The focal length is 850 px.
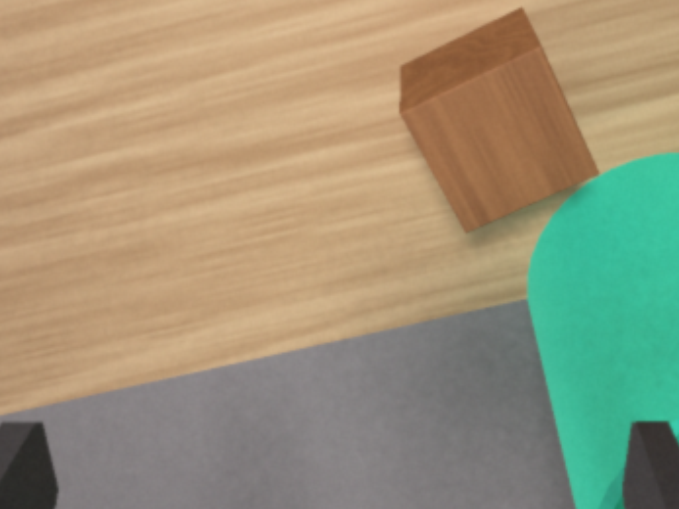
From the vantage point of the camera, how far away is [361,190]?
0.230m

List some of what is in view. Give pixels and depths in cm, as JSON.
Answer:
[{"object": "cube", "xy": [494, 122], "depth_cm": 18.2}]

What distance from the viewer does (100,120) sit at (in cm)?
22.5

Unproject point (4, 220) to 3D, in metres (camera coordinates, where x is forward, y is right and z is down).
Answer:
(0.242, -0.090, -0.010)

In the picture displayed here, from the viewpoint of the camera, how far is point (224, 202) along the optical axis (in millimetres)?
235

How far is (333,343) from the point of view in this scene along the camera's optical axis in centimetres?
25.8

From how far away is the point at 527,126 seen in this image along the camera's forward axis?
0.182 m

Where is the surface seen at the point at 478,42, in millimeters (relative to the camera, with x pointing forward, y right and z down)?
(195, 33, -50)

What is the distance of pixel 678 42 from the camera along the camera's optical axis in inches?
7.98

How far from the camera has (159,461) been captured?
11.23 inches

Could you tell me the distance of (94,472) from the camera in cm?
28.9
